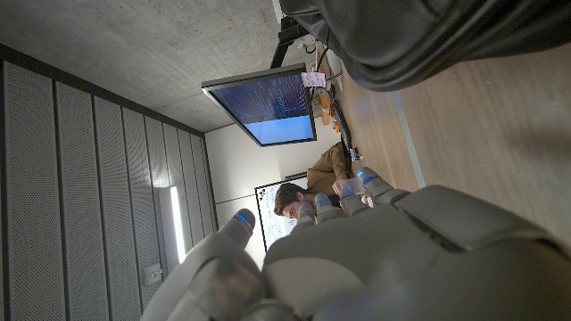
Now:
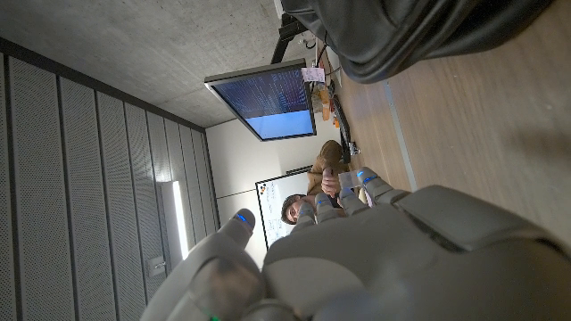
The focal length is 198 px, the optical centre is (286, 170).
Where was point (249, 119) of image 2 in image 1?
[248, 125]
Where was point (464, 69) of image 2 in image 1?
[502, 75]
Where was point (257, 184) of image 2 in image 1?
[256, 189]
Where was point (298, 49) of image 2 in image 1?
[298, 54]
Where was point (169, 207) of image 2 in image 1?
[167, 213]
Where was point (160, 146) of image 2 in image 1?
[158, 151]
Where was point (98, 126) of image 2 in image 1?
[95, 131]
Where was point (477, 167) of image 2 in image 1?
[518, 193]
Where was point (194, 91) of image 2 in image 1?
[193, 95]
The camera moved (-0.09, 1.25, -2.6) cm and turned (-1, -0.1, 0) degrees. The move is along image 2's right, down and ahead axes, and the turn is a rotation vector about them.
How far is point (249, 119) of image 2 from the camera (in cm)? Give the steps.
Match in image 1: (248, 125)
Lens distortion: small
Corrected for the turn = (248, 125) rotated by (1, 0.1, 0) degrees = (248, 121)
Shift in y = 121 − 119 = 2 px, too small to triangulate
Depth ≈ 103.6 cm
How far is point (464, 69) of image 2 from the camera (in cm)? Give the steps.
Match in image 1: (502, 75)
Lens distortion: small, but non-square pixels can throw off triangulation
Depth ≈ 13.7 cm
